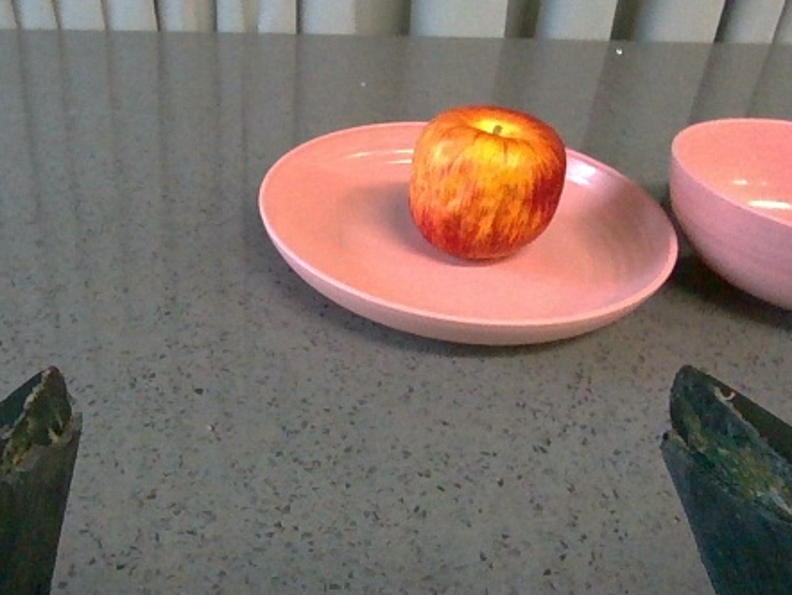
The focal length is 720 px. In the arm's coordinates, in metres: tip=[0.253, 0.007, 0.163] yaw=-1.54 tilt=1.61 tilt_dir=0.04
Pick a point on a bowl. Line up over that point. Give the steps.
Bowl: pixel (769, 190)
Going straight down, the gripper lands: below the image
Error right in the image ≈ 0.244 m
Error up in the image ≈ 0.260 m
Image right, in the arm's axes = (cos(yaw), sin(yaw)) = (cos(-1.54), sin(-1.54)) = (0.031, -1.000)
Image up, in the arm's axes = (-sin(yaw), cos(yaw)) = (1.000, 0.031)
Move = error right × image right + error up × image up = 0.244 × (0.031, -1.000) + 0.260 × (1.000, 0.031) = (0.268, -0.236) m
Goal = tip + move = (0.253, 0.007) + (0.268, -0.236) = (0.521, -0.229) m
Distance to move = √(0.268² + (-0.236)²) = 0.357 m
Lined up to begin with (within 0.02 m)? 0.357 ≥ 0.02, so no
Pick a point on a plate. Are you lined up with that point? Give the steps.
Plate: pixel (332, 199)
Going straight down, the gripper lands: below the image
Error right in the image ≈ 0.015 m
Error up in the image ≈ 0.265 m
Image right, in the arm's axes = (cos(yaw), sin(yaw)) = (cos(-1.54), sin(-1.54)) = (0.031, -1.000)
Image up, in the arm's axes = (-sin(yaw), cos(yaw)) = (1.000, 0.031)
Move = error right × image right + error up × image up = 0.015 × (0.031, -1.000) + 0.265 × (1.000, 0.031) = (0.265, -0.007) m
Goal = tip + move = (0.253, 0.007) + (0.265, -0.007) = (0.518, 0.000) m
Distance to move = √(0.265² + (-0.007)²) = 0.265 m
Lined up (within 0.02 m)? 0.265 ≥ 0.02, so no
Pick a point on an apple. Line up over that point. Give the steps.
Apple: pixel (486, 176)
Going straight down, the gripper lands: below the image
Error right in the image ≈ 0.074 m
Error up in the image ≈ 0.196 m
Image right, in the arm's axes = (cos(yaw), sin(yaw)) = (cos(-1.54), sin(-1.54)) = (0.031, -1.000)
Image up, in the arm's axes = (-sin(yaw), cos(yaw)) = (1.000, 0.031)
Move = error right × image right + error up × image up = 0.074 × (0.031, -1.000) + 0.196 × (1.000, 0.031) = (0.198, -0.068) m
Goal = tip + move = (0.253, 0.007) + (0.198, -0.068) = (0.451, -0.061) m
Distance to move = √(0.198² + (-0.068)²) = 0.209 m
Lined up to begin with (within 0.02 m)? 0.209 ≥ 0.02, so no
